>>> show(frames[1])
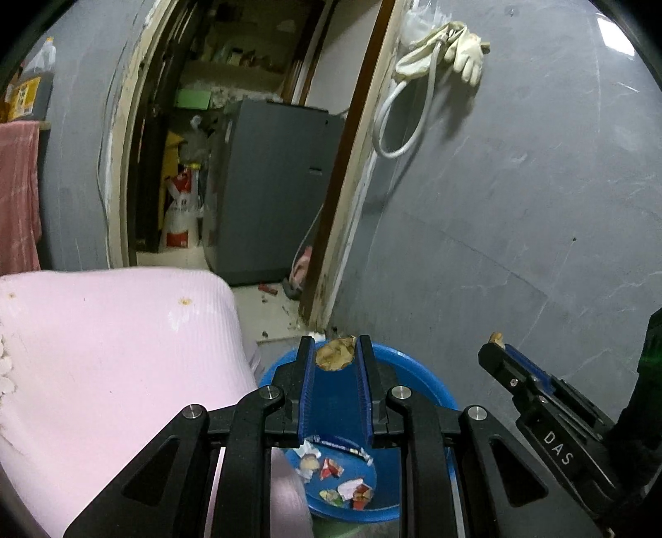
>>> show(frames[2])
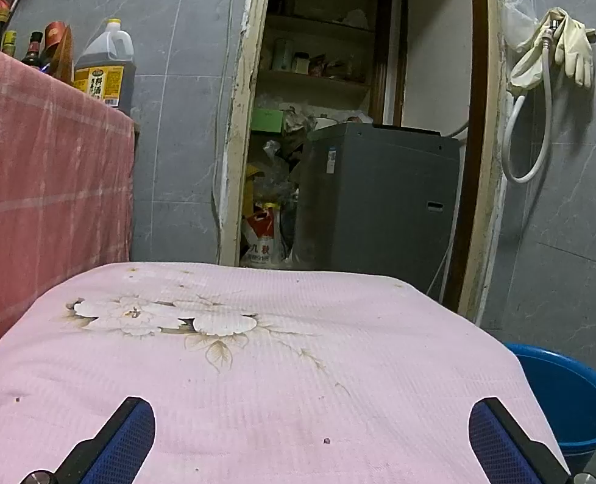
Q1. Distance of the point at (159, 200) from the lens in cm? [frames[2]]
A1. 81.6 cm

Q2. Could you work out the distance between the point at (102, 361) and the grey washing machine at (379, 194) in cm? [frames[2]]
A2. 119.2 cm

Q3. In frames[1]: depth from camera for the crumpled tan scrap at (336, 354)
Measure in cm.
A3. 11.9 cm

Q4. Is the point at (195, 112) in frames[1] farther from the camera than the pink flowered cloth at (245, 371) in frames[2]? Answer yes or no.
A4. yes

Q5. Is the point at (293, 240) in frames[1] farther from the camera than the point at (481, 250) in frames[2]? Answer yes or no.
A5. yes

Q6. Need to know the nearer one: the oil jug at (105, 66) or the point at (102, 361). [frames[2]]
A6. the point at (102, 361)

